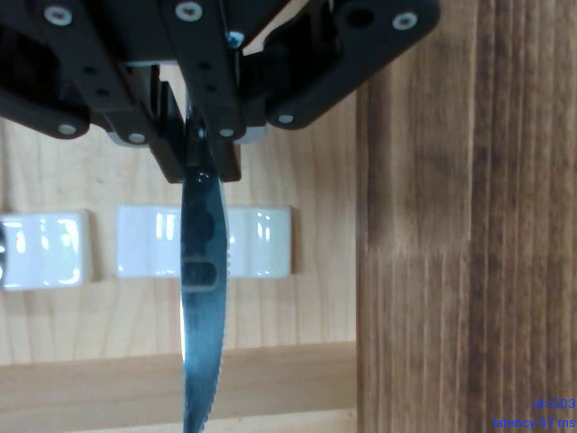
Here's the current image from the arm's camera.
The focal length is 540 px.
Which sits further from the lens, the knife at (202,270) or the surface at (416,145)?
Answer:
the surface at (416,145)
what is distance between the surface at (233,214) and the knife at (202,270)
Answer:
14.6 centimeters
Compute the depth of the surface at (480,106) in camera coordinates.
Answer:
24.1 centimeters
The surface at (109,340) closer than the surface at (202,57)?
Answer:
no
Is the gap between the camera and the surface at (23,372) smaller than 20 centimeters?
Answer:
no
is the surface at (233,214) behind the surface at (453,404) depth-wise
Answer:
yes
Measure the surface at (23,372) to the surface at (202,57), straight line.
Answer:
29.1 centimeters
